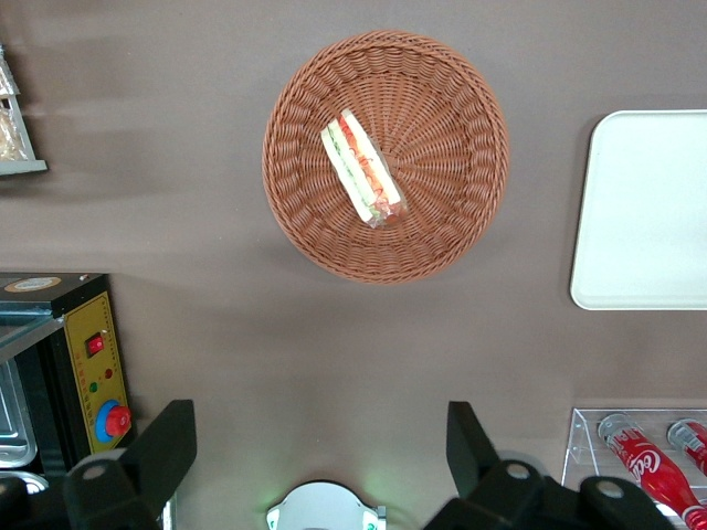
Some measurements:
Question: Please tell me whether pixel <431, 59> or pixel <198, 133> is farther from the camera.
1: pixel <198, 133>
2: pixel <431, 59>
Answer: 1

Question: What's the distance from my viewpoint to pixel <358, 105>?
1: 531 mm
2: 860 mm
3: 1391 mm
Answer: 1

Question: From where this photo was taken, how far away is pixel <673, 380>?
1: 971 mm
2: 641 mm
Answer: 2

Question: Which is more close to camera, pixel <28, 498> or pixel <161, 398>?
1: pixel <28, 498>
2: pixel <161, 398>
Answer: 1

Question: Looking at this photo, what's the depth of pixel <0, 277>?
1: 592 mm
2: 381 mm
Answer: 1

